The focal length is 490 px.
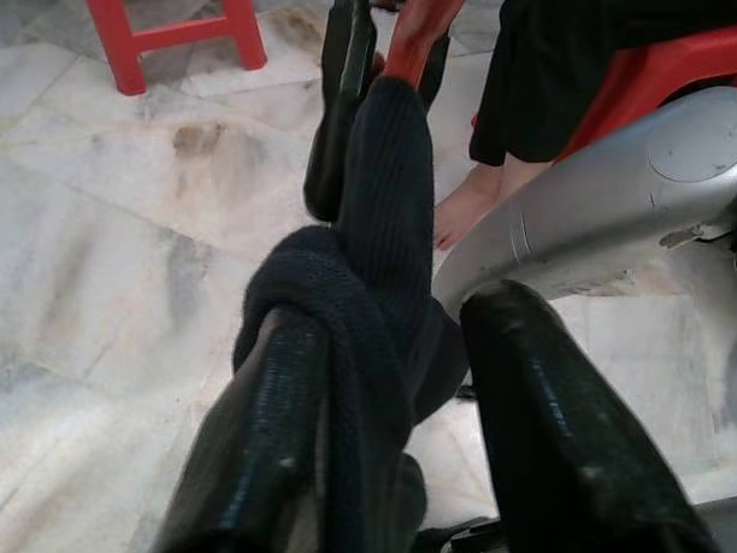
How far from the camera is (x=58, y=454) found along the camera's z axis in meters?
0.758

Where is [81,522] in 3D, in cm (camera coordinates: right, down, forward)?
(-43.3, 37.0, 72.4)

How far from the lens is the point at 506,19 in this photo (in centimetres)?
62.6

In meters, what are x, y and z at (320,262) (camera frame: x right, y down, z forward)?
(-0.009, -0.003, 0.092)

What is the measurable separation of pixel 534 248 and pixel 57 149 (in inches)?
39.90

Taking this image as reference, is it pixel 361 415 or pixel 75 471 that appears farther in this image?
pixel 75 471

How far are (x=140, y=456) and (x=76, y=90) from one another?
0.798 metres

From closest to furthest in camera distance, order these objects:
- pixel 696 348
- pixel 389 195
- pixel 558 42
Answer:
pixel 389 195 < pixel 558 42 < pixel 696 348

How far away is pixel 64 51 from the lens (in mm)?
1098

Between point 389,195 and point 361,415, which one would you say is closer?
point 361,415

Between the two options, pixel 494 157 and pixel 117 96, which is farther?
pixel 117 96

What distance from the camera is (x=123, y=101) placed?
1.058 meters

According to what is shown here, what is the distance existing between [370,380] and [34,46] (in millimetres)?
1370

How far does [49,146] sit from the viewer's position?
0.989m

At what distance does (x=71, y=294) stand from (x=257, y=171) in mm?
423

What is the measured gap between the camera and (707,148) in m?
0.278

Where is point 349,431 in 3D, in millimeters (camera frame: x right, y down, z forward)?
(-3, 25, 78)

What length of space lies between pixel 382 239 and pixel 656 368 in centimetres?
97.0

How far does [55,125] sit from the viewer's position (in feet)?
3.317

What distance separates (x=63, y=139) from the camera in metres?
1.000

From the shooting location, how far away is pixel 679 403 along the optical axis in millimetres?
867

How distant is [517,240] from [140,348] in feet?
2.323

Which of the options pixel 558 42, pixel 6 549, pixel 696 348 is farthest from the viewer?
pixel 696 348
